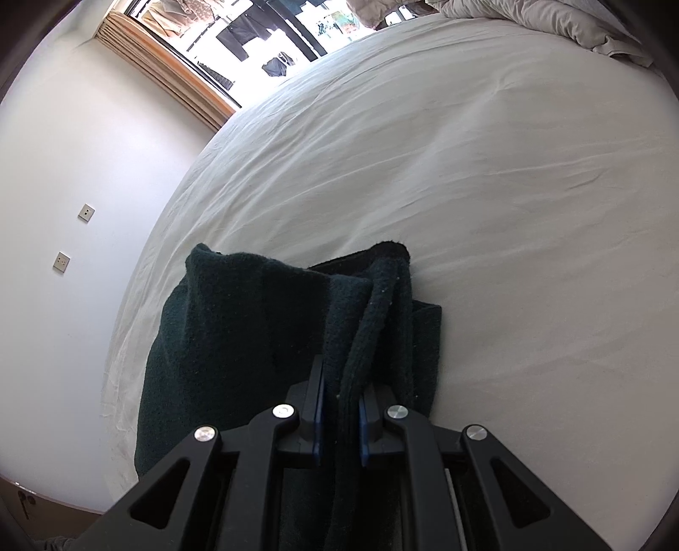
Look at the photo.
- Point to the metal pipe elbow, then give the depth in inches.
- no metal pipe elbow in this image
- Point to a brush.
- brush not visible
